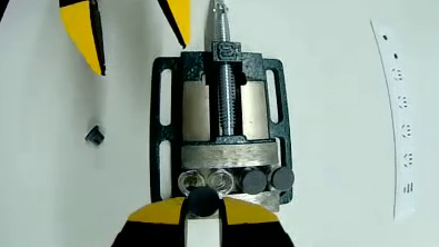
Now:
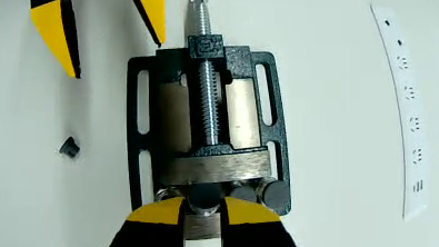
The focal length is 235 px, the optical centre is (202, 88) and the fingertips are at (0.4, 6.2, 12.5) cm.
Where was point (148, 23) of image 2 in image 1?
[174, 27]
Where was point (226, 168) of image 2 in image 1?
[240, 155]
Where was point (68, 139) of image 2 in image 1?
[94, 128]
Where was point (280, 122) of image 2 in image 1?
[285, 121]
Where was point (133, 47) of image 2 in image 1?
[156, 48]
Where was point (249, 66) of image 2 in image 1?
[261, 70]
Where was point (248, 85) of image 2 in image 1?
[260, 87]
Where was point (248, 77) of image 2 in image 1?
[260, 80]
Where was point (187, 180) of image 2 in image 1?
[206, 165]
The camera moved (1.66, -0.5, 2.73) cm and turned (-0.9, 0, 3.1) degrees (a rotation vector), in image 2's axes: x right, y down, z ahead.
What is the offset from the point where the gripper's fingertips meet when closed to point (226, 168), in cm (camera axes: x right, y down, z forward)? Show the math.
In image 1: (240, 155)
Lens distortion: small
Without the rotation = (240, 155) rotated by (0.9, 0, -3.1) degrees = (243, 149)
Shift in y = 149 - 168 = -19 px
Pixels from centre = 149 - 88 = 61 px
Depth = (focal length * move down - pixels from centre * move ahead) / shift = (235 * (-0.5) - 61 * 2.73) / (-19) = (-117.5 - 166.53) / (-19) = -284.03 / (-19) = 14.9 cm
Right of the camera ~ 1.6 cm
Down from the camera ~ 5.4 cm
Offset = (right, down, depth) - fingertips = (1.6, 5.4, 14.9) - (0.4, 6.2, 12.5) = (1.2, -0.8, 2.4) cm
Between the fingers? no
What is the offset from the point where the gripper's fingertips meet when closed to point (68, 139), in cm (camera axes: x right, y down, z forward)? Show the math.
In image 1: (94, 128)
Lens distortion: too large to triangulate
Estimated depth ~ 18.1 cm
Right of the camera ~ -11.9 cm
Down from the camera ~ 4.6 cm
Offset = (right, down, depth) - fingertips = (-11.9, 4.6, 18.1) - (0.4, 6.2, 12.5) = (-12.3, -1.6, 5.6) cm
Between the fingers? no
